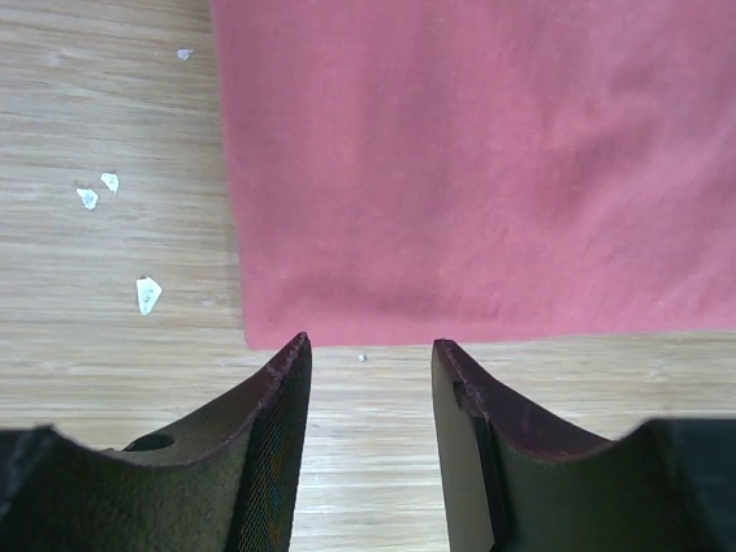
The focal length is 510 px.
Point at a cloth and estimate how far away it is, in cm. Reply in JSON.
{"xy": [472, 154], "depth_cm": 18.5}
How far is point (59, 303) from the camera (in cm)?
19.6
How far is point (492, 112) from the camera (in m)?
0.179
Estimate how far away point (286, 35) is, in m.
0.163
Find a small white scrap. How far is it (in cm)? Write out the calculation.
Location: (148, 290)
Edge pixels: (149, 277), (149, 313)
Apparent size = 313 − 277 = 36 px
Actual size ≈ 1.5 cm
Distance = focal length × actual size / apparent size = 510 × 1.5 / 36 = 21.2 cm
